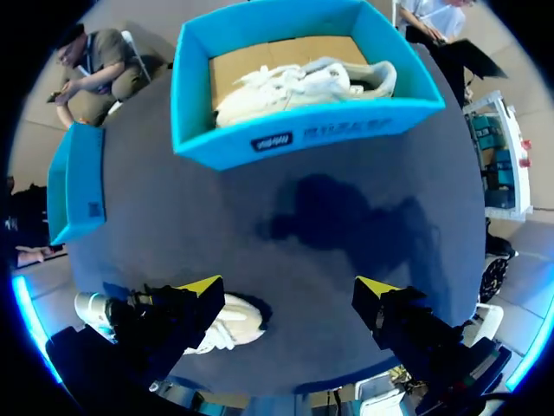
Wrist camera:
Does the camera see the spot at (389,110) from a shorter distance than the spot at (342,229)? Answer yes or no.
Yes.

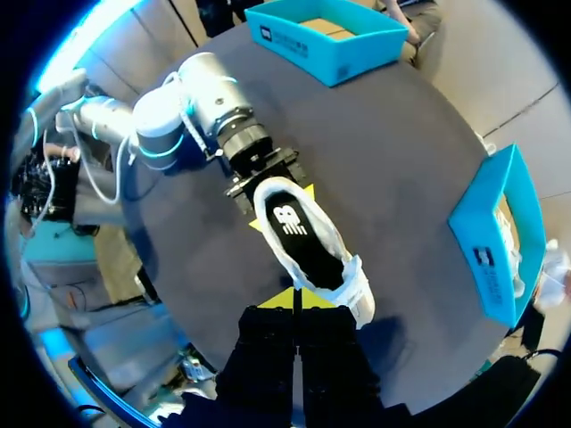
Does the camera see the spot at (328,244) from a shorter distance than the spot at (178,249)? Answer yes or no.
Yes.

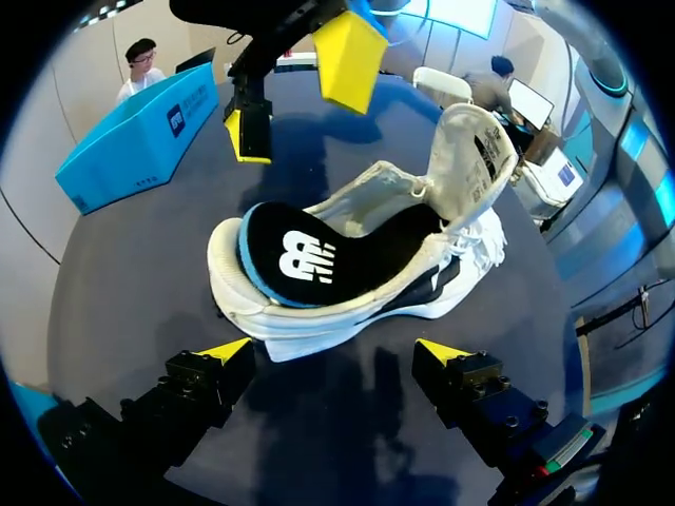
Does the camera see the spot at (363,133) from a shorter distance than the spot at (263,158)? Answer yes or no.
No.

